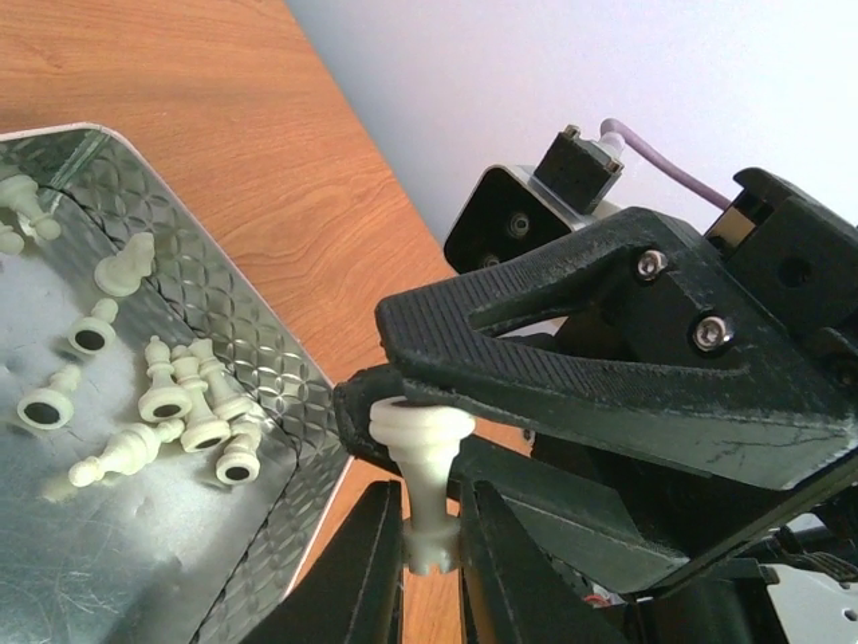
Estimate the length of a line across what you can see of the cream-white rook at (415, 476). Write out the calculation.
Real size ≈ 2.6 cm
Endpoints: (406, 558), (424, 406)
Size in pixels = sqrt((424 - 406)^2 + (558 - 406)^2) = 153 px
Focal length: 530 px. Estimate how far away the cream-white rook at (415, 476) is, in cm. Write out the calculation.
Depth = focal length * real size / size in pixels = 530 * 2.6 / 153 = 9.0 cm
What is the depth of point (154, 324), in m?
0.232
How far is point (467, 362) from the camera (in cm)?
8.1
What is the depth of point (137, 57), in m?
0.306
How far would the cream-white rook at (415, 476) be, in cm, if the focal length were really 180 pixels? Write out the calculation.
Depth = focal length * real size / size in pixels = 180 * 2.6 / 153 = 3.1 cm
